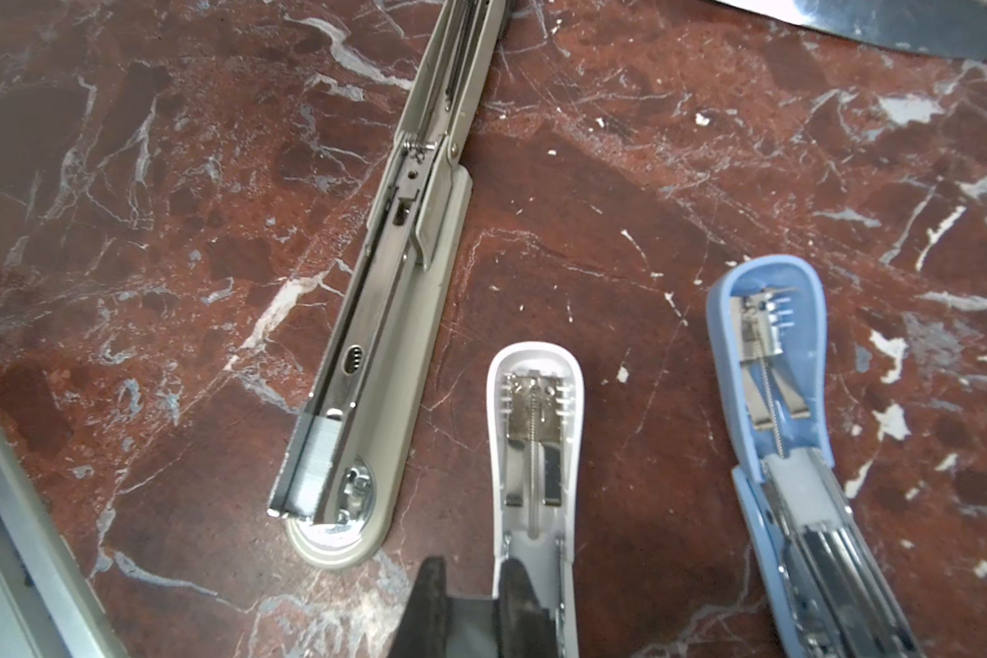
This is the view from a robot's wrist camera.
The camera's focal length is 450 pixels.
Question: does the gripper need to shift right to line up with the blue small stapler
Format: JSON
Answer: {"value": true}

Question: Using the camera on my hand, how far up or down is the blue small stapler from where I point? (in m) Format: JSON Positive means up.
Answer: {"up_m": -0.025}

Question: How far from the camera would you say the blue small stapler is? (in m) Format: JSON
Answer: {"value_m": 0.110}

